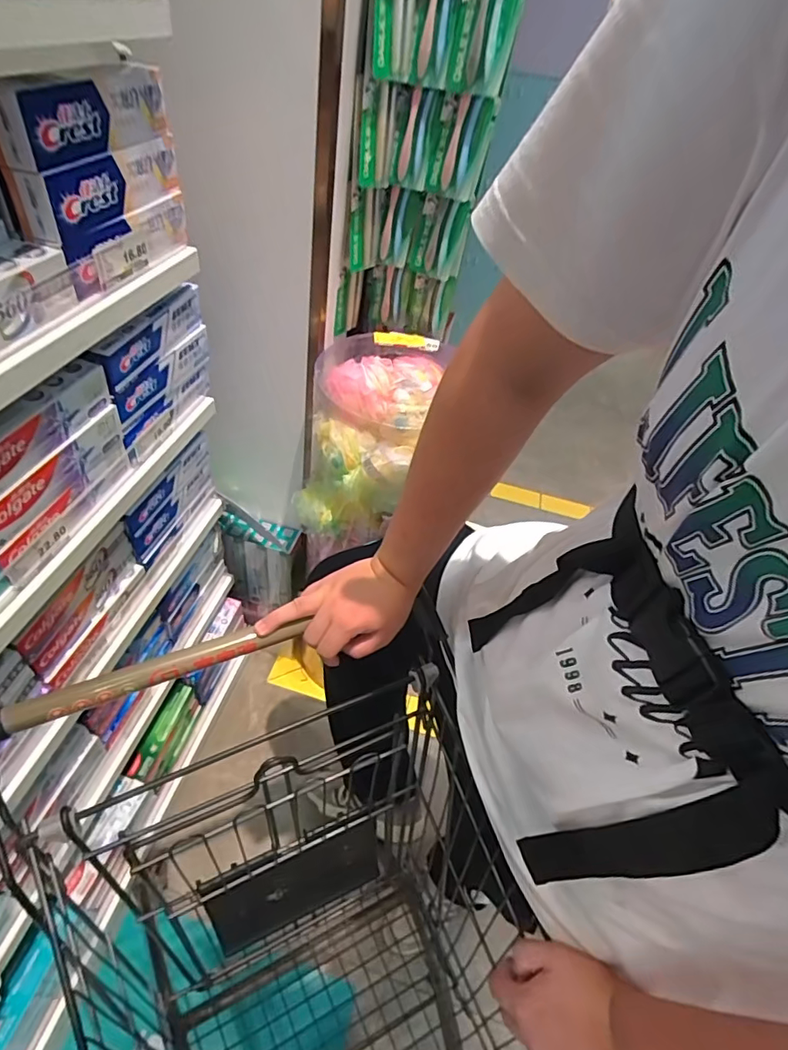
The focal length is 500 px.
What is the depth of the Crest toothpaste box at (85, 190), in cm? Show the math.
Edge pixels: (14, 205), (177, 166)
Actual span ≈ 18.3 cm
Apparent span = √((177 − 14)² + (205 − 166)²) = 168 px
Distance from the camera = focal length × actual span / apparent span = 500 × 18.3 / 168 = 54.5 cm
